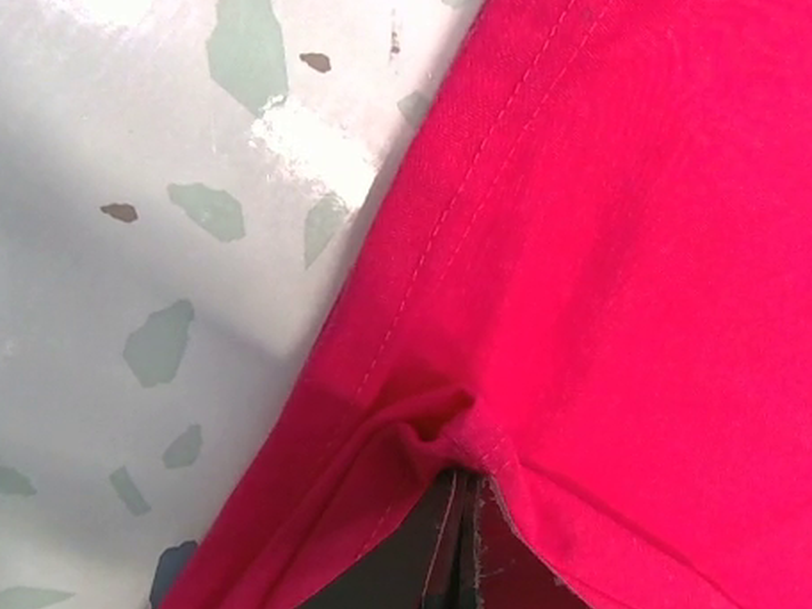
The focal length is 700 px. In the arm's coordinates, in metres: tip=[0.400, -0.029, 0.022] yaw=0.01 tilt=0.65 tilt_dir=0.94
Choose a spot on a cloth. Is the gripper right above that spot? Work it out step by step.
Cloth: pixel (709, 273)
Where the gripper would land: (447, 464)
Offset right in the image ~ 0.069 m
Offset up in the image ~ 0.038 m
Image right, in the arm's axes = (cos(yaw), sin(yaw)) = (cos(0.01), sin(0.01)) = (1.000, 0.010)
Image up, in the arm's axes = (-sin(yaw), cos(yaw)) = (-0.010, 1.000)
Move = offset right * image right + offset up * image up = 0.069 * (1.000, 0.010) + 0.038 * (-0.010, 1.000) = (0.069, 0.039) m
Target = tip + move = (0.400, -0.029) + (0.069, 0.039) = (0.469, 0.010) m
Distance to move = sqrt(0.069**2 + 0.039**2) = 0.079 m
Lined up (within 0.02 m)? 0.079 >= 0.02, so no
